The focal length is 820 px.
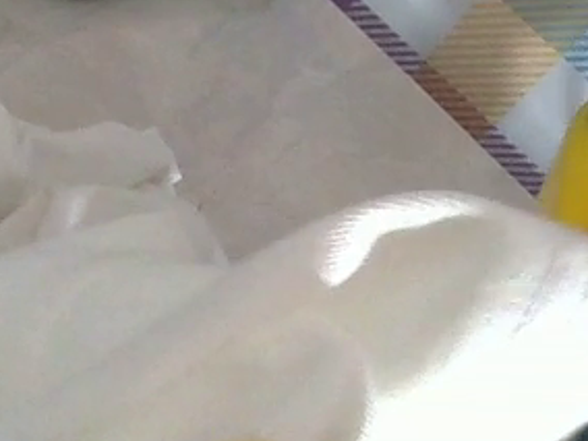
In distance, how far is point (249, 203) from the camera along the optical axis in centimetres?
46.1

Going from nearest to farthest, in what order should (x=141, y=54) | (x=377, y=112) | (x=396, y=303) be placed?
(x=396, y=303) → (x=141, y=54) → (x=377, y=112)

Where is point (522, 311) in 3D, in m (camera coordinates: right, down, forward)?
(0.030, 0.012, 0.105)

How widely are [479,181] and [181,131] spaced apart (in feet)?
0.87

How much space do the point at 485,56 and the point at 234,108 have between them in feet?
1.01

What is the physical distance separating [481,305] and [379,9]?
681mm

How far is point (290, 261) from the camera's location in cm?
10.9

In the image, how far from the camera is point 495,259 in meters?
0.10

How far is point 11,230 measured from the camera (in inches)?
12.41

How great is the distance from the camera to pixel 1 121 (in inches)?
12.39

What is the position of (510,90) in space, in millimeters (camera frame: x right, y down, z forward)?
(193, -117, 723)

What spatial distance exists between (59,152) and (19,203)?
3.9 cm

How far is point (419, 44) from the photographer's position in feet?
2.45

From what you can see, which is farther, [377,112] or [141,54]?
[377,112]

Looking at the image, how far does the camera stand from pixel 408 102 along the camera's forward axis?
0.65 meters

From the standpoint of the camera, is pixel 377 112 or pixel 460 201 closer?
pixel 460 201

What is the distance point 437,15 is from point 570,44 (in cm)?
11.9

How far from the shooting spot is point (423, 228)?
109mm

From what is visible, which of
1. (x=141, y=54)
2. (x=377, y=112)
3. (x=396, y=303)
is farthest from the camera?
(x=377, y=112)

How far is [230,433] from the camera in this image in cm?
10.2

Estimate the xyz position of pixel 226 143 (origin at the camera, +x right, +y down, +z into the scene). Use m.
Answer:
(-0.040, -0.046, 0.485)

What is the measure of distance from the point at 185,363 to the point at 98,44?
401mm
